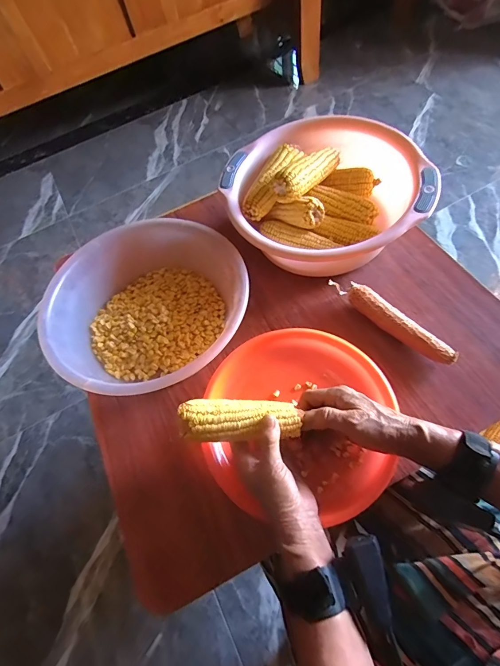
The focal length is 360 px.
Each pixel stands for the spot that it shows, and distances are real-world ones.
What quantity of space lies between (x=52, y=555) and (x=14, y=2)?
1.574 metres

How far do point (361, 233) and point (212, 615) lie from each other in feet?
2.596

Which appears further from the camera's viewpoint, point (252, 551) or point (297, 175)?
point (297, 175)

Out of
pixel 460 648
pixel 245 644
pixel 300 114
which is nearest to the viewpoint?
pixel 460 648

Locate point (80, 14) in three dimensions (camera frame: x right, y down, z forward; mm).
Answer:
(-568, -1064, 1193)

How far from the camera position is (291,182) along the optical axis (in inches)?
19.95

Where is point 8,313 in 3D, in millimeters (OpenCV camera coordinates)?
(-802, -64, 1185)

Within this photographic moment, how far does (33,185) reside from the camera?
4.910 feet

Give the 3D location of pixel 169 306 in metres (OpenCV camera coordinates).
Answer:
(-0.122, -0.040, 0.540)

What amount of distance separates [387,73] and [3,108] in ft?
5.801

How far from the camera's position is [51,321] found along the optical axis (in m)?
0.490

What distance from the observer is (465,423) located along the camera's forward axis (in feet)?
1.429

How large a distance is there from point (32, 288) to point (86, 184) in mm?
509

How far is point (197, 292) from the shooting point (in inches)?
22.08

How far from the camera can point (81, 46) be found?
49.84 inches

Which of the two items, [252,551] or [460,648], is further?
[252,551]

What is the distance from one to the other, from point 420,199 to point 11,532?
1.072 m

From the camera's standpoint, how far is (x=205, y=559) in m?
0.399

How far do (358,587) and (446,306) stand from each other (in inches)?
14.67

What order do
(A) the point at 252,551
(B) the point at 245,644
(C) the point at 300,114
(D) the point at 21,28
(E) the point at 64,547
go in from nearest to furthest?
(A) the point at 252,551 → (B) the point at 245,644 → (E) the point at 64,547 → (D) the point at 21,28 → (C) the point at 300,114

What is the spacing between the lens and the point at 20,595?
75.8cm

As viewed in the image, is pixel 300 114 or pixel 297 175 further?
pixel 300 114

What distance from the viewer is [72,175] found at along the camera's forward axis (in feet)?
4.907
